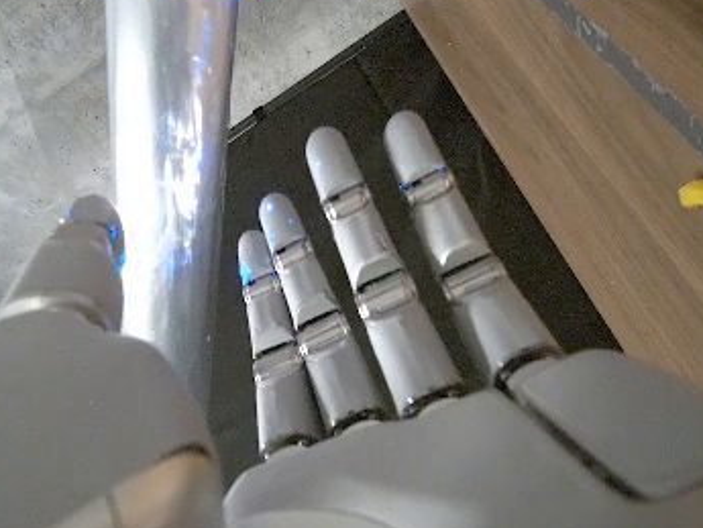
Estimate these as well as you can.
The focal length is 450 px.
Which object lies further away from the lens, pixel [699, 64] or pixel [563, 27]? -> pixel [563, 27]
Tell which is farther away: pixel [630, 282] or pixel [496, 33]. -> pixel [496, 33]
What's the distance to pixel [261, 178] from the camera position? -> 34.3 inches
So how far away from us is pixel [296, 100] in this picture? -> 37.7 inches
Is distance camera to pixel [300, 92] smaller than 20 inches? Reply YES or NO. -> NO
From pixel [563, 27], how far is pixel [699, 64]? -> 5.6 inches
